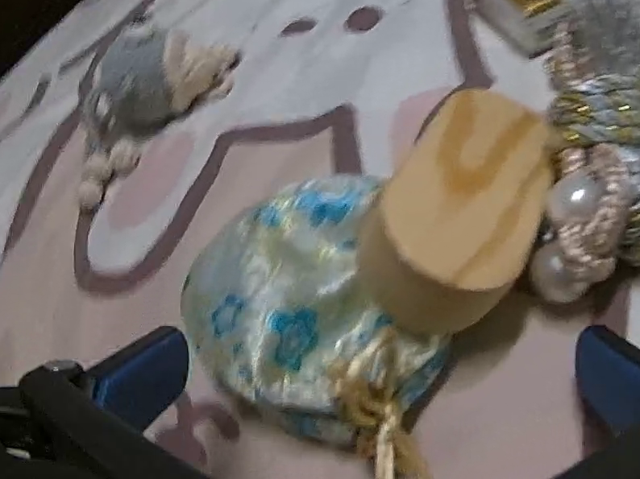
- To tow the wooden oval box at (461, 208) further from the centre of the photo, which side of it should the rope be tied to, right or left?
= right
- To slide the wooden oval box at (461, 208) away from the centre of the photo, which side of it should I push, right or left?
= left
